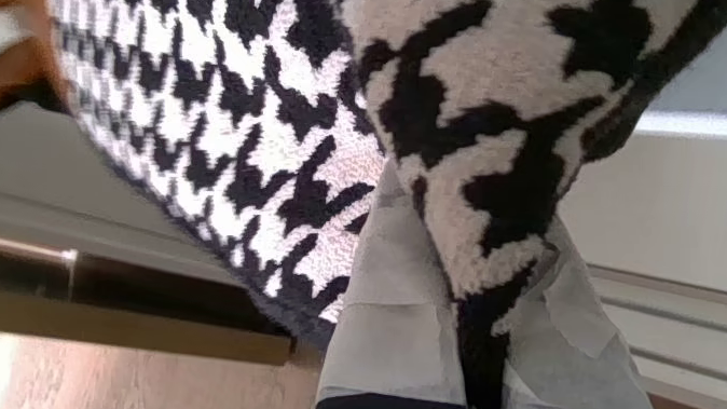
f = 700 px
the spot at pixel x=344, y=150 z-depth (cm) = 15
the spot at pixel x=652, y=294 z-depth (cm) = 60
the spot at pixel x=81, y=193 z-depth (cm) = 66
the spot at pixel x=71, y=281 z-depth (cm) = 82
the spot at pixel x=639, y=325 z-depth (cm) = 60
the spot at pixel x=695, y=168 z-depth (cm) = 60
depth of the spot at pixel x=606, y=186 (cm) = 66
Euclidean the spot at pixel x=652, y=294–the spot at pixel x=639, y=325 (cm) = 3
